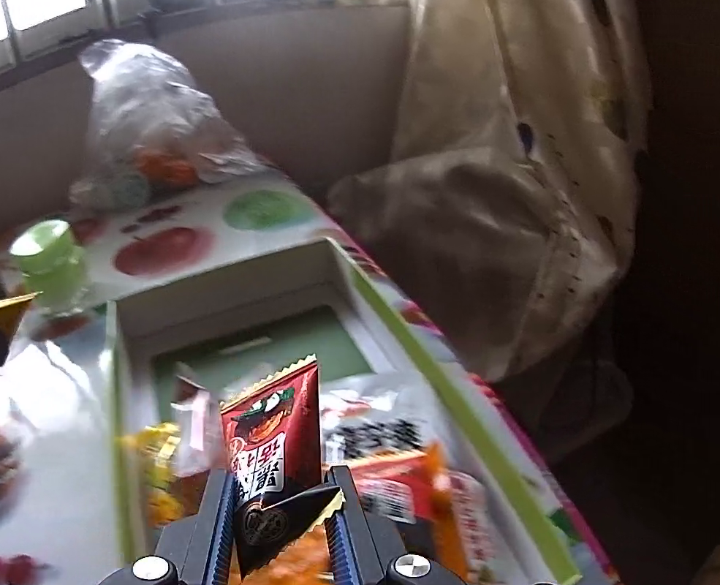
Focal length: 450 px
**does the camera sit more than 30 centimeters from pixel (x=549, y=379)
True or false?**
True.

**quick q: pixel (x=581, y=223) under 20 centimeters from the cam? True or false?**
False.

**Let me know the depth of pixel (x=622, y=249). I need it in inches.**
Around 19.7 inches.

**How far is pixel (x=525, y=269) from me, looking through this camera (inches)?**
Around 21.3 inches.

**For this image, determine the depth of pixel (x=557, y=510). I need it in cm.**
Around 17.3 centimeters.

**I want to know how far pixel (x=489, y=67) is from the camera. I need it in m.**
Around 0.586 meters.

